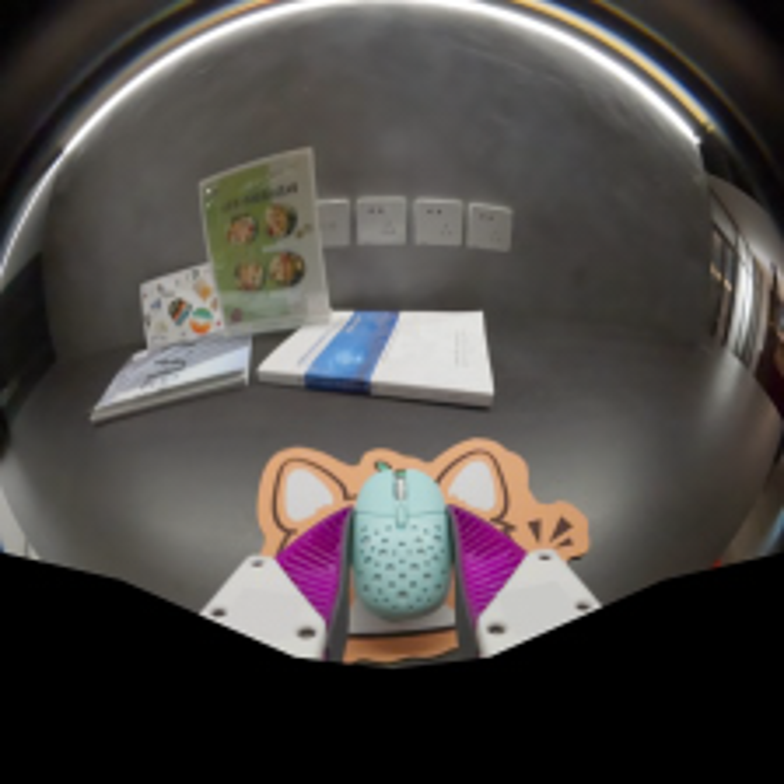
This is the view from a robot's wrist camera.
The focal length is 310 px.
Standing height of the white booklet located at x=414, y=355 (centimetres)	3.2
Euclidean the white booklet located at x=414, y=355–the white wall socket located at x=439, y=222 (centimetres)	28.6
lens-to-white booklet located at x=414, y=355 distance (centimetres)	40.5
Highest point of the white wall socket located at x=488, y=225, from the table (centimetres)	22.8
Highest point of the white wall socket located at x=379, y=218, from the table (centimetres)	23.1
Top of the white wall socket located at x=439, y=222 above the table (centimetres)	22.9
